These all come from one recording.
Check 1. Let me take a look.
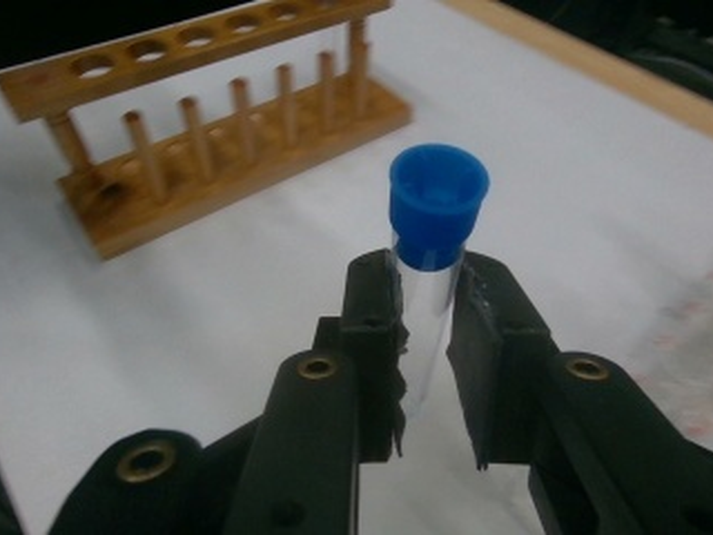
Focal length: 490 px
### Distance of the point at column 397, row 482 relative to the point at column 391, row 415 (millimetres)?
151

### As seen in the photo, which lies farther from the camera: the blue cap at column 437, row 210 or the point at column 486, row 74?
point at column 486, row 74

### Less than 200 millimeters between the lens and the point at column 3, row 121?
no

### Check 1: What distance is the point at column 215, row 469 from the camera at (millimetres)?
63

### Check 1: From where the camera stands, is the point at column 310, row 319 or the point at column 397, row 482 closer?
point at column 397, row 482

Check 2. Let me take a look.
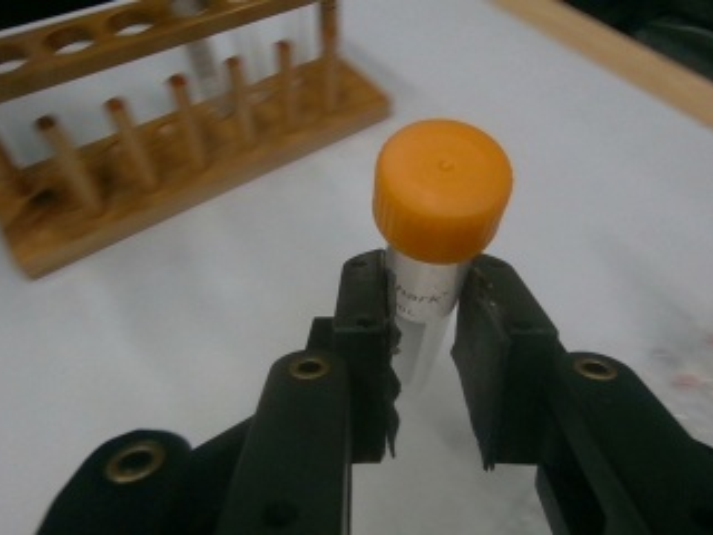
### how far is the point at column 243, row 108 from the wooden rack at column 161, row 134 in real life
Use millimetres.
65

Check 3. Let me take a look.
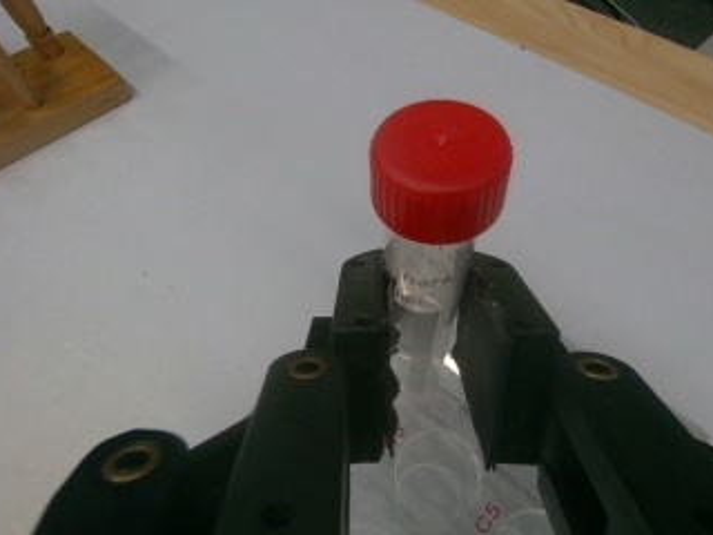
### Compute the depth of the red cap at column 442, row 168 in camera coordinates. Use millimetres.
55

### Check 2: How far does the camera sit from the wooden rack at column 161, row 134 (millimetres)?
301

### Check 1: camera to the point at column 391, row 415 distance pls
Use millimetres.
79

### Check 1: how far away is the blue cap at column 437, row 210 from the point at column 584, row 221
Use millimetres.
291

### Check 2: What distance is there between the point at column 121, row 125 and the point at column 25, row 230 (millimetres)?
80

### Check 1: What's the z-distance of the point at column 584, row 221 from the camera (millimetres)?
317

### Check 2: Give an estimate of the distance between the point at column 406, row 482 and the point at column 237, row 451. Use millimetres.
156

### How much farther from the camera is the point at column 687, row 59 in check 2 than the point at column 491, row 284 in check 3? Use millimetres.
1444

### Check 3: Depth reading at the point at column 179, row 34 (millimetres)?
317

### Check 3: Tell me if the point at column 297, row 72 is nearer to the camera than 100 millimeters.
no

